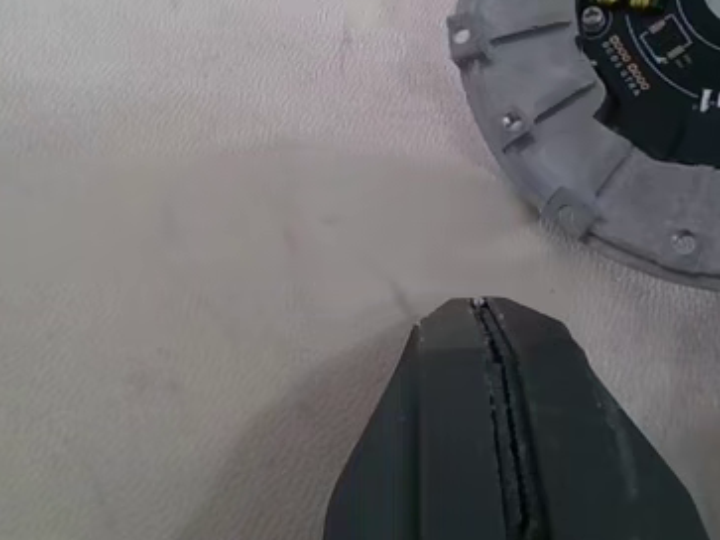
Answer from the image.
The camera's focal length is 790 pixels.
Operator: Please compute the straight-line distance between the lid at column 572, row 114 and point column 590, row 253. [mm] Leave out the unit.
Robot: 19
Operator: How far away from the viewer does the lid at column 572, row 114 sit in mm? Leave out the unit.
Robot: 102
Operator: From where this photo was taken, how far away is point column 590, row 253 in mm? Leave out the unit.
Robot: 104
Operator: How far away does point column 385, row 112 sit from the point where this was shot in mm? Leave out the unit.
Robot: 126
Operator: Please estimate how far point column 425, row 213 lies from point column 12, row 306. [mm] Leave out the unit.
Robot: 60
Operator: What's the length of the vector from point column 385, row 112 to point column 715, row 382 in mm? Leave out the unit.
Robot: 64
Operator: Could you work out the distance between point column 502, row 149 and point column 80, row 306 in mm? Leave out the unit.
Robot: 62
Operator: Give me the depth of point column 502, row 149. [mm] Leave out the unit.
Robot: 104
